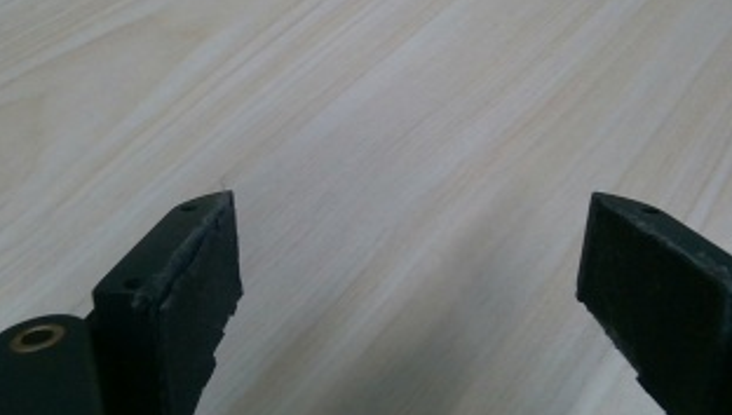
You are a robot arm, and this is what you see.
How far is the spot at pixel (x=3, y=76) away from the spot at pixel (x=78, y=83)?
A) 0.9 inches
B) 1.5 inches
A)
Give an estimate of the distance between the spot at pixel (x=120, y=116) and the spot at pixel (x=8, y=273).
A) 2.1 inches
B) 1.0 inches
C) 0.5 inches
A)
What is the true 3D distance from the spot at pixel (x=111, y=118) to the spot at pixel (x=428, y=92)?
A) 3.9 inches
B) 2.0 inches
A)
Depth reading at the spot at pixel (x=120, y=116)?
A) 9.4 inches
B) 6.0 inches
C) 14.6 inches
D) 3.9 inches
B)
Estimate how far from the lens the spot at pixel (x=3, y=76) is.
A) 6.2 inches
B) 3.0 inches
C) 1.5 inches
A)
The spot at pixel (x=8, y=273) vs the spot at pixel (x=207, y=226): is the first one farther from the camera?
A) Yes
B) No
A)
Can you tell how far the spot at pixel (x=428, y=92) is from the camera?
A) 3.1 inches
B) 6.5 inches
B)
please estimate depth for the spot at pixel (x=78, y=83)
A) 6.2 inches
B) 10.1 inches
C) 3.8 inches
A)
